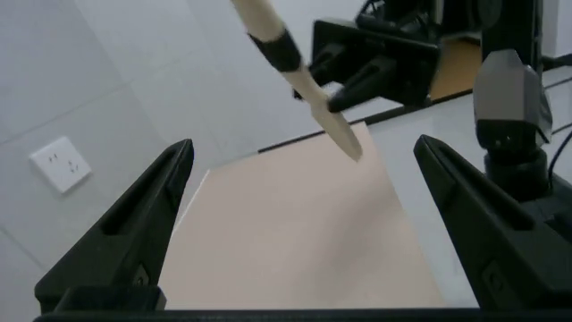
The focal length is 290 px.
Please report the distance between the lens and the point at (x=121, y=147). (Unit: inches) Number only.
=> 34
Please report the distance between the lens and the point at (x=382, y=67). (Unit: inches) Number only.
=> 10
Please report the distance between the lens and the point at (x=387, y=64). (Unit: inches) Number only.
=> 10
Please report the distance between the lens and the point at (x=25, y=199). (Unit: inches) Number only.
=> 21
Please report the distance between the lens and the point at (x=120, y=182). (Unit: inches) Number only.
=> 31
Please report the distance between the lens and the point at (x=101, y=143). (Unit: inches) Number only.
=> 31
